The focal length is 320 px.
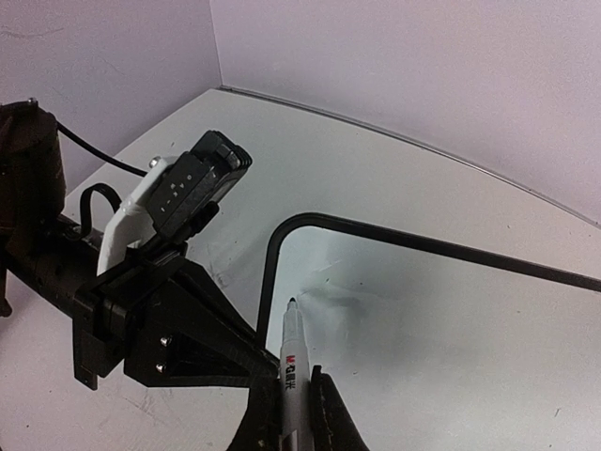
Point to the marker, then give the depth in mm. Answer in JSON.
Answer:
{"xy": [288, 357], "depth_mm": 101}

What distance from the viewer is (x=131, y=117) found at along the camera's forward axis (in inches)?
21.91

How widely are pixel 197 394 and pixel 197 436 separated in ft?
0.137

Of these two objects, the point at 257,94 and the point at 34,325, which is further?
the point at 257,94

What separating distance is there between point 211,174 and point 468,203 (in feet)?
1.308

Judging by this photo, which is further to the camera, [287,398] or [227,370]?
[227,370]

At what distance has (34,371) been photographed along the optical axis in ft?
0.883

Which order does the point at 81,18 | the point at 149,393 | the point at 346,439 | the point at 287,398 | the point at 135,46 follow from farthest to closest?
the point at 135,46 → the point at 81,18 → the point at 149,393 → the point at 287,398 → the point at 346,439

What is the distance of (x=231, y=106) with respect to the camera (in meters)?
0.611

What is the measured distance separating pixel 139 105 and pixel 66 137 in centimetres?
16.6

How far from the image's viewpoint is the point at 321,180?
1.484 feet

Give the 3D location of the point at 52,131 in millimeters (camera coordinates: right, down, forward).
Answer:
(-129, -51, 134)

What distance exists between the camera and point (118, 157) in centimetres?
52.5

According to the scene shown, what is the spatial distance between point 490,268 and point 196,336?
14.2 cm

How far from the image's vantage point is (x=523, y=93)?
368 millimetres

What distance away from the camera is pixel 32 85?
1.158 ft

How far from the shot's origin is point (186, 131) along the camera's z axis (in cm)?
56.0

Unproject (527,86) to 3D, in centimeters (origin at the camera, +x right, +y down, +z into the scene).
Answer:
(34.3, -20.6, 35.7)
